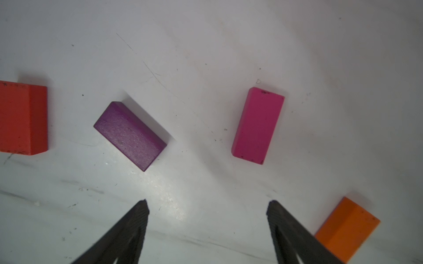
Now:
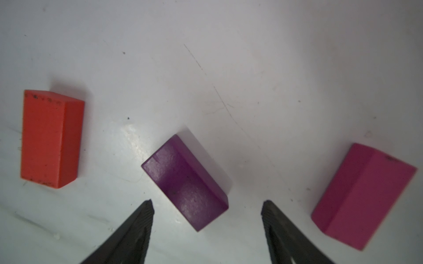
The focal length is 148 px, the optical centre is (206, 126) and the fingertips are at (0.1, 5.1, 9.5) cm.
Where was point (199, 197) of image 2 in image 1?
[140, 143]
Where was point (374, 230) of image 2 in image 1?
[266, 147]
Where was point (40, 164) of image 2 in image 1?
[14, 136]
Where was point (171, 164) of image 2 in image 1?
[115, 121]
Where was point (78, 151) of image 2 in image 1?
[46, 127]
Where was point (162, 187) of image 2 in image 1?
[110, 139]
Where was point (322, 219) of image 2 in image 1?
[234, 147]
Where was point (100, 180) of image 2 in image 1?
[67, 149]
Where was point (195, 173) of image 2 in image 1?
[134, 125]
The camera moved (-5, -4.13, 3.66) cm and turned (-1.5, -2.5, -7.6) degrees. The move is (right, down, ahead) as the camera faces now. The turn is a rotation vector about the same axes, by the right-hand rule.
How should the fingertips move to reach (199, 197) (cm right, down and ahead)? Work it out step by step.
Match in image 1: (140, 143)
Lens distortion: small
With the camera's turn undone = (140, 143) rotated by (1.5, 2.5, 7.6) degrees = (146, 131)
Shift in y = 131 - 197 = -66 px
Pixels from centre = 131 - 126 = 5 px
Depth = (focal length * move down - pixels from centre * move ahead) / shift = (148 * (-4.13) - 5 * 3.66) / (-66) = (-611.24 - 18.3) / (-66) = -629.54 / (-66) = 9.5 cm
Right of the camera ~ -0.4 cm
Down from the camera ~ 4.3 cm
Offset = (right, down, depth) - fingertips = (-0.4, 4.3, 9.5) - (0.1, 5.1, 9.5) = (-0.5, -0.8, 0.0) cm
Between the fingers? yes
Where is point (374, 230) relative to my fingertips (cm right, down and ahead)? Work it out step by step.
Match in image 1: (266, 147)
Lens distortion: small
With the camera's turn undone = (266, 147) rotated by (1.5, 2.5, 7.6) degrees = (270, 152)
Shift in x = 270 - 374 = -104 px
Pixels from centre = 270 - 206 = 64 px
Depth = (focal length * move right - pixels from centre * move ahead) / shift = (148 * (-5) - 64 * 3.66) / (-104) = (-740 - 234.24) / (-104) = -974.24 / (-104) = 9.4 cm
Right of the camera ~ 10.6 cm
Down from the camera ~ 6.1 cm
Offset = (right, down, depth) - fingertips = (10.6, 6.1, 9.4) - (0.1, 5.1, 9.5) = (10.5, 1.0, -0.1) cm
Between the fingers? no
